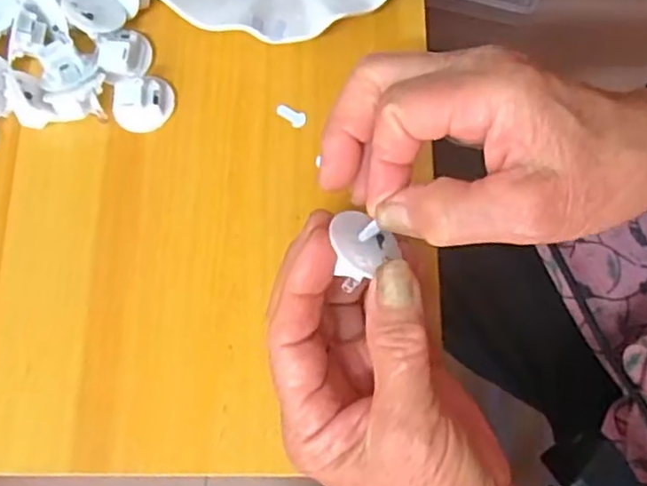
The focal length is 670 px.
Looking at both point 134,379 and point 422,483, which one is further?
point 134,379

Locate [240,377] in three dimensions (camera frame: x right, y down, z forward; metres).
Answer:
(-0.039, 0.063, 0.325)

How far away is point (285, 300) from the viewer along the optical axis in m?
0.265

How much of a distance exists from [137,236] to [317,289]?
0.409 feet

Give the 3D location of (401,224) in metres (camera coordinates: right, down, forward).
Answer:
(0.031, -0.008, 0.261)

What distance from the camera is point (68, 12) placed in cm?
34.8

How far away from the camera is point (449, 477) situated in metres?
0.249

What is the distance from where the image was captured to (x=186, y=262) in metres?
0.341

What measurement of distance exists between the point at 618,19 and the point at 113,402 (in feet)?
2.922

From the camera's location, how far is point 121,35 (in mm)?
356

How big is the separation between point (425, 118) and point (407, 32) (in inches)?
5.58

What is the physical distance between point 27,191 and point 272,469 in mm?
188

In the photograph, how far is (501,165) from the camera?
9.55 inches

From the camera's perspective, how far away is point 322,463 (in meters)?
0.264

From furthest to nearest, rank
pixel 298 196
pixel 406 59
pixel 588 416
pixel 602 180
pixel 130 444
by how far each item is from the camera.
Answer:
pixel 588 416 > pixel 298 196 > pixel 130 444 > pixel 406 59 > pixel 602 180

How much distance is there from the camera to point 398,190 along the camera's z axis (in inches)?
10.24

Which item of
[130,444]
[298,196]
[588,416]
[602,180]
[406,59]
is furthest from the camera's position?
[588,416]

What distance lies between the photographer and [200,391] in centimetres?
32.4

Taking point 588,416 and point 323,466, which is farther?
point 588,416

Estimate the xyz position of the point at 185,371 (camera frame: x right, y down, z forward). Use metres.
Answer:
(-0.065, 0.060, 0.326)

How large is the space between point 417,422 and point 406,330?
3.2 centimetres

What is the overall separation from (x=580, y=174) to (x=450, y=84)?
56 mm

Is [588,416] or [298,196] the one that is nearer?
[298,196]
